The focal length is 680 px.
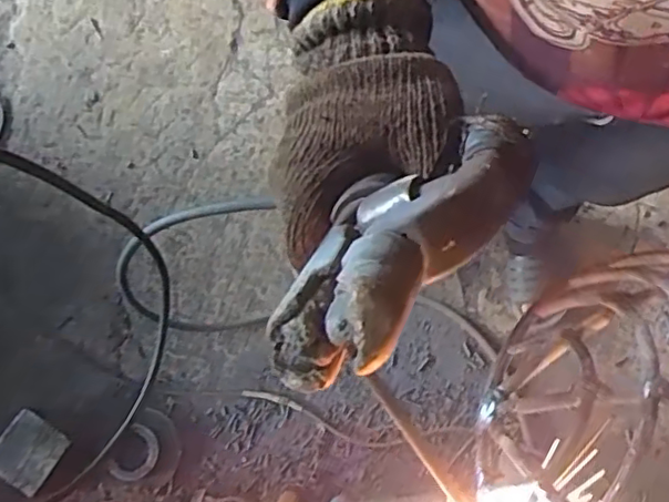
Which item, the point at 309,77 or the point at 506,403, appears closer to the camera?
the point at 506,403

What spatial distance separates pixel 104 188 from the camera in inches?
48.61

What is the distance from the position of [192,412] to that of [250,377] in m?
0.110

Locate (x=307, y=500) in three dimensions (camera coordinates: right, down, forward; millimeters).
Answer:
(-42, 390, 1067)

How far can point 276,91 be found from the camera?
49.95 inches

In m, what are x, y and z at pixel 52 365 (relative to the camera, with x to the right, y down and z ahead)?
(-0.486, 0.197, 1.204)

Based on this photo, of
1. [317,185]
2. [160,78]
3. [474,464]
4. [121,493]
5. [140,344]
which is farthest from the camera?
[160,78]

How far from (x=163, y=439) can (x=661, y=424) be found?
0.996m

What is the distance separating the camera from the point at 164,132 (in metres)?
1.259

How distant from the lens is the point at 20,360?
1.194 m

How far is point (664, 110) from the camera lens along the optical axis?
29.4 cm

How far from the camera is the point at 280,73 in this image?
1.273 meters

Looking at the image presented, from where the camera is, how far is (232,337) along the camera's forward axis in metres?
1.163

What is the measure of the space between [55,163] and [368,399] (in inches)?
27.38

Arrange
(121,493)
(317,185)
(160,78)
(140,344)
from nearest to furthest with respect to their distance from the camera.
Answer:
(317,185), (121,493), (140,344), (160,78)

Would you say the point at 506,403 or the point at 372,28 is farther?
the point at 372,28

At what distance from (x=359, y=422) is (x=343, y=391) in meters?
0.057

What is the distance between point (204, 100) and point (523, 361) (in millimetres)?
1108

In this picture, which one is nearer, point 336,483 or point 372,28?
point 372,28

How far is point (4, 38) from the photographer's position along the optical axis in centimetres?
133.2

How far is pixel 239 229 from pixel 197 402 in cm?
30.2

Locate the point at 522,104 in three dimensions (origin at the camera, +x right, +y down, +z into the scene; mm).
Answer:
(139, -108, 492)

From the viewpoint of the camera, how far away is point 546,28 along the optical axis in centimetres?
27.3
